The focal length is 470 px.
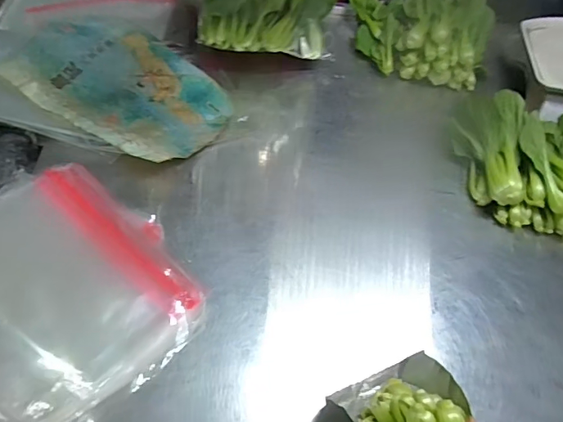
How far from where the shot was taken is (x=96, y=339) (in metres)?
0.562

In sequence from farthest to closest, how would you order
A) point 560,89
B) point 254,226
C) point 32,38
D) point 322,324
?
point 32,38
point 560,89
point 254,226
point 322,324

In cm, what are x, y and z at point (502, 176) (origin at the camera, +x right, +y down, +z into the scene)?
(35.2, -5.5, 74.2)

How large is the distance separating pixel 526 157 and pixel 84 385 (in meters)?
0.703

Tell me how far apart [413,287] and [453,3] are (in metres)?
0.579

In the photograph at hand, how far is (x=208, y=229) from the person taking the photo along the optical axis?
0.697 meters

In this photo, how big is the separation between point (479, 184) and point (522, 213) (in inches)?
3.15

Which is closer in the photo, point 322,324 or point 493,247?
point 322,324

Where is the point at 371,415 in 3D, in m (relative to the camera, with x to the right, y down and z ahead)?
(0.104, 0.236, 0.535)

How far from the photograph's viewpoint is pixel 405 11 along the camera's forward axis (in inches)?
37.20

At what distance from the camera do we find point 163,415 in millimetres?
536

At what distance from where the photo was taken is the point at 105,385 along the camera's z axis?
54.2 centimetres

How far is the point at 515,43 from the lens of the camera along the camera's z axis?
875mm

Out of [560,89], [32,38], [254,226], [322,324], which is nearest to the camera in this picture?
[322,324]

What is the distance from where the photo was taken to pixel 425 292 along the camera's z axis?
2.182ft

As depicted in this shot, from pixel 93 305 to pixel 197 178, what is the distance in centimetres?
26.0

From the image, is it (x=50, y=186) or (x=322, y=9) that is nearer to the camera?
(x=50, y=186)

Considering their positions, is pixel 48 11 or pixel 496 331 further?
pixel 48 11

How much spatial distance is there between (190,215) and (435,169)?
0.432m

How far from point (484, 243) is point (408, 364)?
25.8 centimetres

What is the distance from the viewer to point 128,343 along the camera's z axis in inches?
22.14

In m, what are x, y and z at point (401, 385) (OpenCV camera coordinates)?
(0.143, 0.208, 0.551)

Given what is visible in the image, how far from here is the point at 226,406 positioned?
55.5cm
